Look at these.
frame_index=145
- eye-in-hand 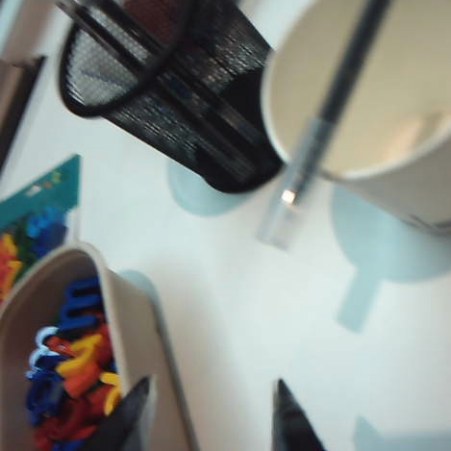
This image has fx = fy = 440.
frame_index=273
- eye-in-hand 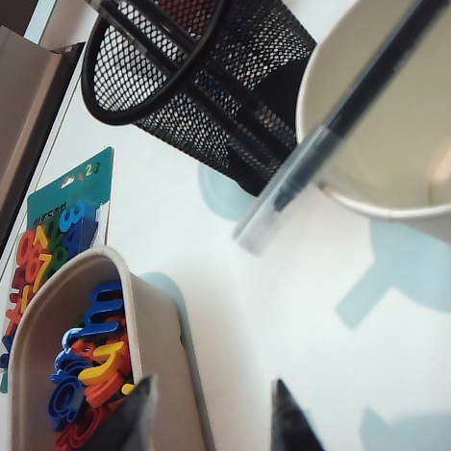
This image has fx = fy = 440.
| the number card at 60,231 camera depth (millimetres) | 347 |
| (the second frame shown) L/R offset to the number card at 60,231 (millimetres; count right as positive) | -147 |
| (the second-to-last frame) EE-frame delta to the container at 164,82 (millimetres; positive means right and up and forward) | (-27, 44, 112) |
